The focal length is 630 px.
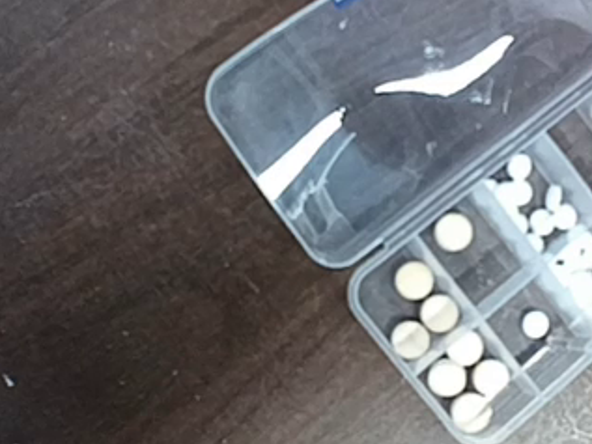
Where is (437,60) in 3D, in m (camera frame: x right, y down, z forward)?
(0.046, -0.053, 0.197)

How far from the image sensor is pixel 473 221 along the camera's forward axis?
18.7 cm

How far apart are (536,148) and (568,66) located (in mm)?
35

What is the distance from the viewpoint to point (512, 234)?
185 millimetres

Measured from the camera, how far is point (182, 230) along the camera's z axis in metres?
0.193

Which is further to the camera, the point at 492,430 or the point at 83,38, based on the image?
the point at 83,38

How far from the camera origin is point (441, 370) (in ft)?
0.596

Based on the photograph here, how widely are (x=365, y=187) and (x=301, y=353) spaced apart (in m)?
0.054

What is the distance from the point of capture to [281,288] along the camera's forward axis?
19.0cm

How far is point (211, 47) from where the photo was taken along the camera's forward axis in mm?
200

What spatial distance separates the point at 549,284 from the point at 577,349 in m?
0.023

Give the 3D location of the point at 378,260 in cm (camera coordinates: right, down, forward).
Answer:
(2.4, 1.1, 18.5)

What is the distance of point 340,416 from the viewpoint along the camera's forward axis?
7.29 inches

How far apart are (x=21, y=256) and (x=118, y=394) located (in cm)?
5.4

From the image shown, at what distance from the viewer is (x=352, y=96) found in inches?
7.73

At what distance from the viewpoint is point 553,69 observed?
0.640ft

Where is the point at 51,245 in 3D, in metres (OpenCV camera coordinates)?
(-0.079, 0.008, 0.194)

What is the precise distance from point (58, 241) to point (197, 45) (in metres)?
0.077

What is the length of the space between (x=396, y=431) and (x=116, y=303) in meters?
0.095
